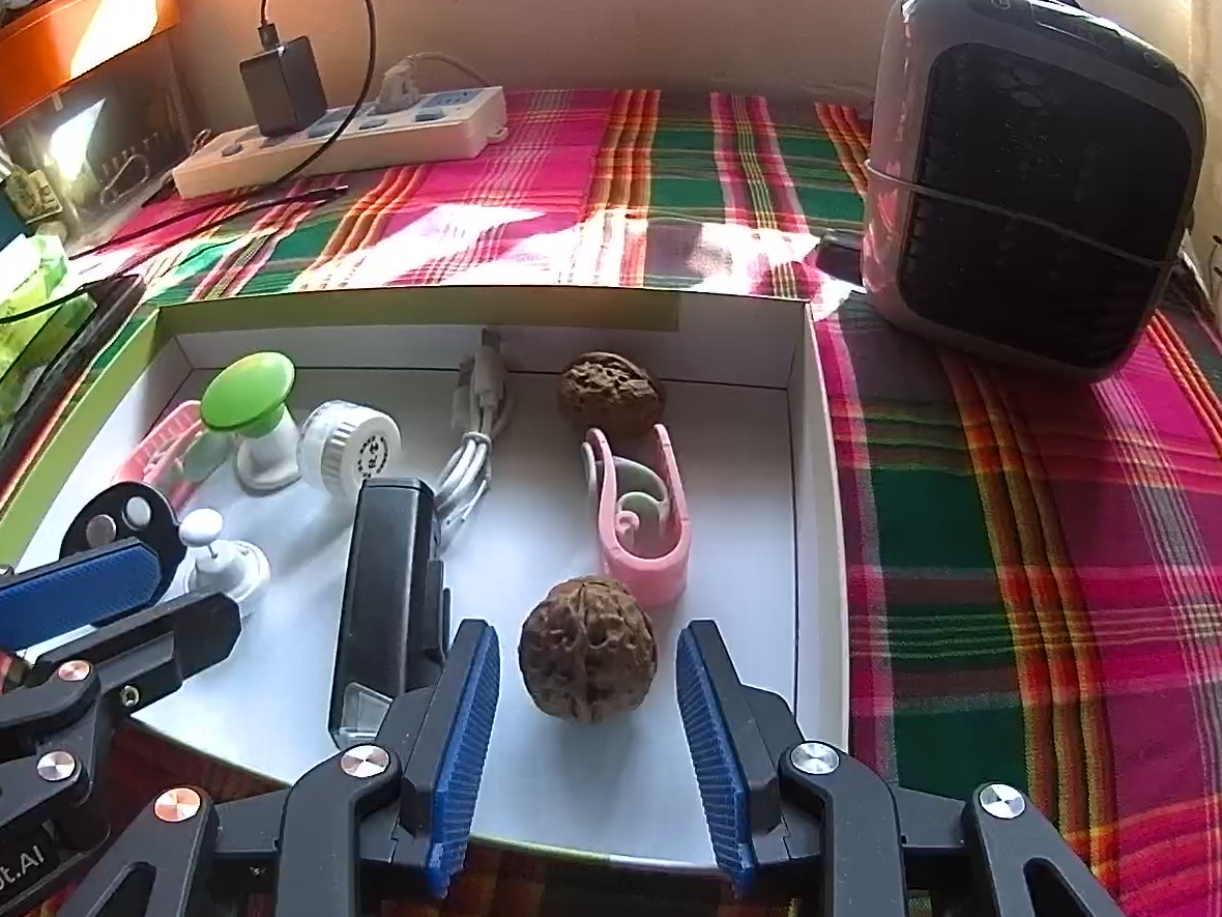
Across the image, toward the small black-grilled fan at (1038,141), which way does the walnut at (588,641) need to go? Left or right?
Right.

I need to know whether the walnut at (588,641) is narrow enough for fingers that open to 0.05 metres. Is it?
Yes.

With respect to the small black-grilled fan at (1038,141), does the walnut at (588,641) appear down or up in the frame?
Down.

